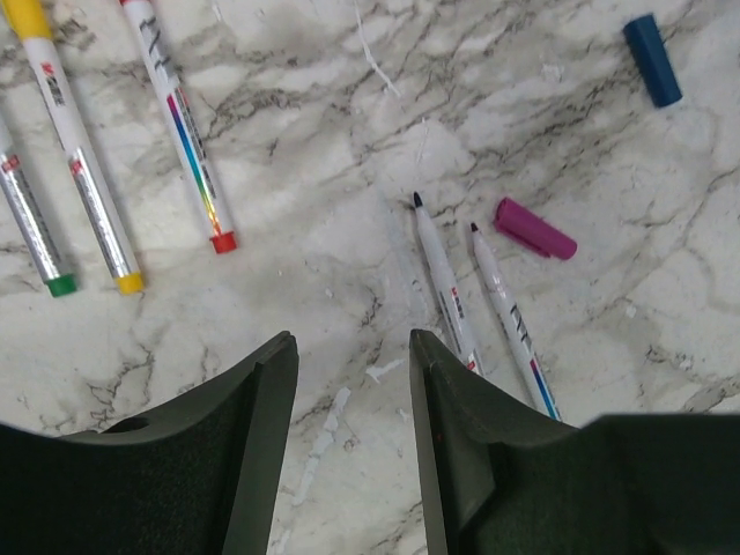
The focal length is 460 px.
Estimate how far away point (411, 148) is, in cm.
20.0
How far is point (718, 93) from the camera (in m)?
0.217
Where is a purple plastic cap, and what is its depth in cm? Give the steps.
Position in the image: (534, 228)
Opposite edges: (497, 210), (571, 256)
Apparent size = √((571 − 497)² + (256 − 210)²) = 87 px
Physical size ≈ 4.2 cm
Distance = focal length × physical size ÷ apparent size = 460 × 4.2 ÷ 87 = 22.2 cm
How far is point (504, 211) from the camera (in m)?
0.201
